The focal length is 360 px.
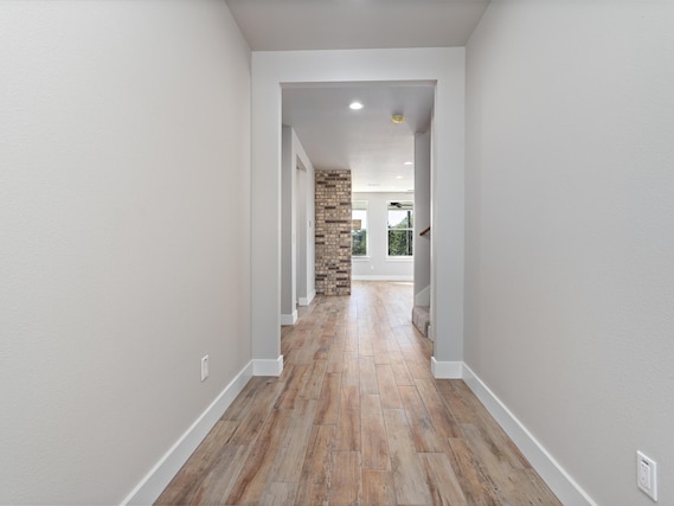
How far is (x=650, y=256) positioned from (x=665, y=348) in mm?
241

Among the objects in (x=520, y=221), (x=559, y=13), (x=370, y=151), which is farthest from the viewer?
(x=370, y=151)

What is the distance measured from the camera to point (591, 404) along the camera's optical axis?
1.19 meters

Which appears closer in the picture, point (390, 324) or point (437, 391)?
point (437, 391)

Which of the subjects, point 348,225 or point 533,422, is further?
point 348,225

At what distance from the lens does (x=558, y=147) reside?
55.6 inches

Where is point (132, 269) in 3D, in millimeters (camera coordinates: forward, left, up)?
(1252, 704, -57)

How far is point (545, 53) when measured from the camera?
1514mm

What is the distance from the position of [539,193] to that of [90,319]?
173 centimetres

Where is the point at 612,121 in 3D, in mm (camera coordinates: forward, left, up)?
(1107, -853, 406)

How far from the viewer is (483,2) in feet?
6.96

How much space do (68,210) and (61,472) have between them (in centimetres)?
69

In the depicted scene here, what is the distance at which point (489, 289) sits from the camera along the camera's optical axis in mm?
2134

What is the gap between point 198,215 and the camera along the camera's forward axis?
1.79 m

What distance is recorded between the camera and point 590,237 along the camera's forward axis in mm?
1209

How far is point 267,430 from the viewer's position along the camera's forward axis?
191 cm

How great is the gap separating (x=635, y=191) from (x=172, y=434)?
1.89 metres

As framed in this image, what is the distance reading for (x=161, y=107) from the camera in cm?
144

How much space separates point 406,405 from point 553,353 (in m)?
1.04

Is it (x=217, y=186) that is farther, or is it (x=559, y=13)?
(x=217, y=186)

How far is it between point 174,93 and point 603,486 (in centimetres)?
214

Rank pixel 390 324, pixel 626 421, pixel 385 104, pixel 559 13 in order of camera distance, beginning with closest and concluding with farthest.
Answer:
pixel 626 421, pixel 559 13, pixel 385 104, pixel 390 324

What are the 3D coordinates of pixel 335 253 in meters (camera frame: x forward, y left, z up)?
(7.18, 0.02, 0.00)
